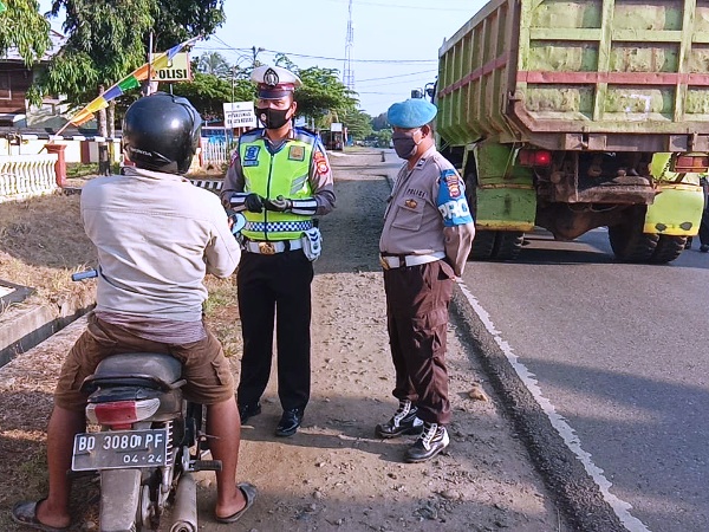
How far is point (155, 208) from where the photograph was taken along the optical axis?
271 cm

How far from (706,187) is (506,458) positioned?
694 cm

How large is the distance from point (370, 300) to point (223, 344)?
216 centimetres

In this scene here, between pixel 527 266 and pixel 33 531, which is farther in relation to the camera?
pixel 527 266

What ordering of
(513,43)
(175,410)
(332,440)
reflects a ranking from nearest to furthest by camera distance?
(175,410) < (332,440) < (513,43)

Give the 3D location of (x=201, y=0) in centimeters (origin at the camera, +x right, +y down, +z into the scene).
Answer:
(-447, -774, 2193)

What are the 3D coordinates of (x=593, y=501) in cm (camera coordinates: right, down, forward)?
(109, 107, 342)

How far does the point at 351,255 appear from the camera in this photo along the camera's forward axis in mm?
9852

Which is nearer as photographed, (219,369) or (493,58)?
(219,369)

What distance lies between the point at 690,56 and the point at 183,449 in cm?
708

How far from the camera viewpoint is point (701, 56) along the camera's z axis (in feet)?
26.0

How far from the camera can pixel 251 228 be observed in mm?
3911

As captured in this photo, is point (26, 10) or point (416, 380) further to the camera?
point (26, 10)

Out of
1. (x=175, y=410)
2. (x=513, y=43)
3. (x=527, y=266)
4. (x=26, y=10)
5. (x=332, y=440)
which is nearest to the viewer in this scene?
(x=175, y=410)

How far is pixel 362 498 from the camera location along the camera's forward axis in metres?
3.43

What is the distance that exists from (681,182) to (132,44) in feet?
52.3

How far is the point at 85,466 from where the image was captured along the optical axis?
250 cm

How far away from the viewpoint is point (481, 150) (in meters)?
9.24

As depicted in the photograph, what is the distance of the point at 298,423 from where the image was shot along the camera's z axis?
4.13 meters

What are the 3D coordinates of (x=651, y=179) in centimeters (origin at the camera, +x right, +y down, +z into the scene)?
(342, -100, 867)

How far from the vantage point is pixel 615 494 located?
3510mm

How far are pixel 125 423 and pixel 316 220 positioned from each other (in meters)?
1.91

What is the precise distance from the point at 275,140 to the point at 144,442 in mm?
1930
